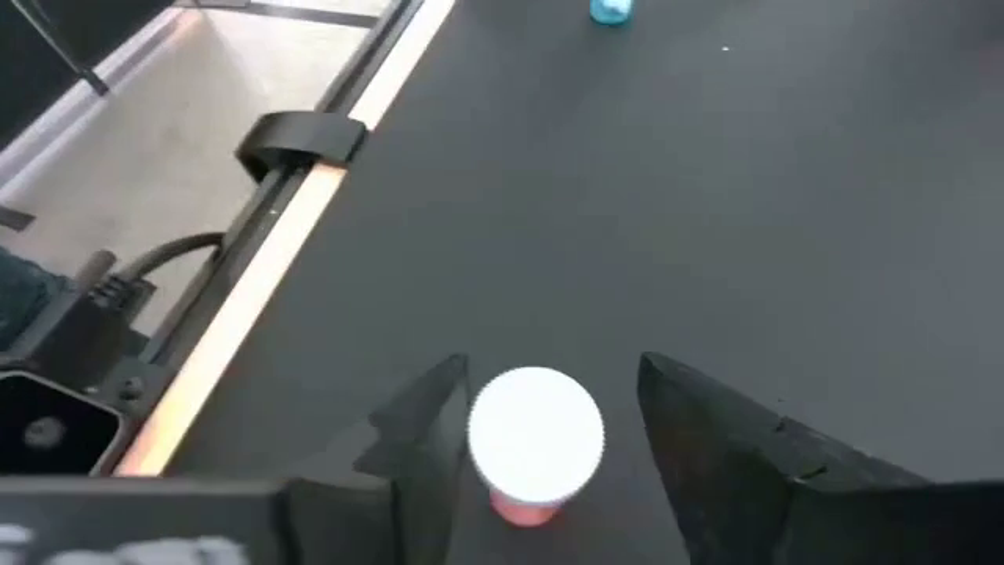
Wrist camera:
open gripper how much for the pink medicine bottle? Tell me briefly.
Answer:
About 0.026 metres, judging by the image.
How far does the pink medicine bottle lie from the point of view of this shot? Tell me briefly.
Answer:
Close to 0.095 metres.
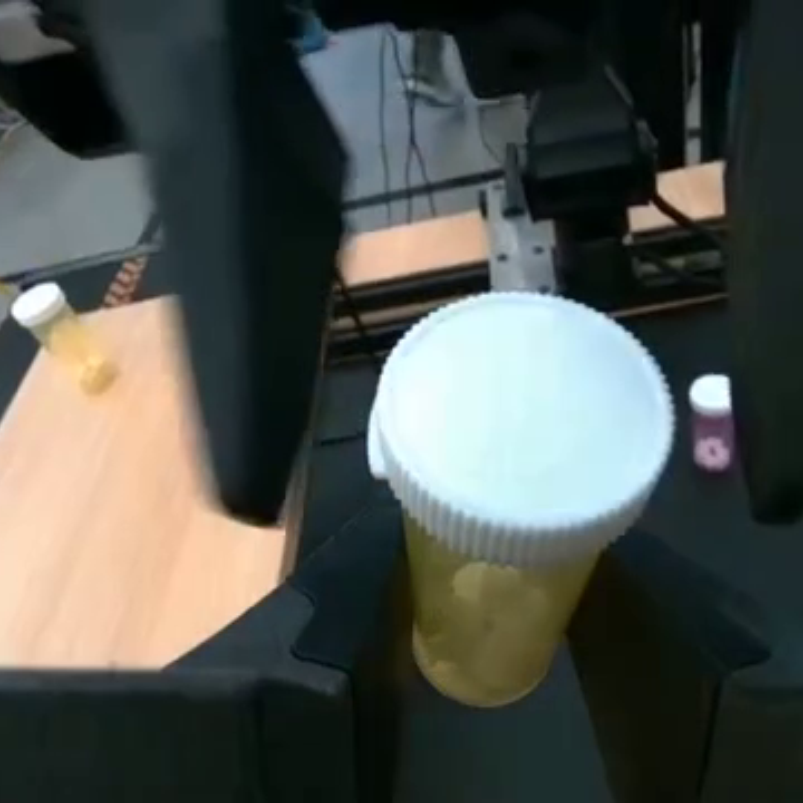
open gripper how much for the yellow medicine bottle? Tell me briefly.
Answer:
About 0.023 metres, judging by the image.
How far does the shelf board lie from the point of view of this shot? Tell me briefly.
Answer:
Close to 0.341 metres.
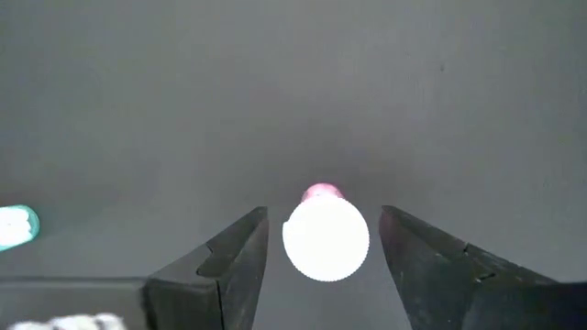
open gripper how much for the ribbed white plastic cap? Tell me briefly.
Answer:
About 0.027 metres, judging by the image.
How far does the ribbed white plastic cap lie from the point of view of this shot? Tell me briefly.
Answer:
Close to 0.094 metres.
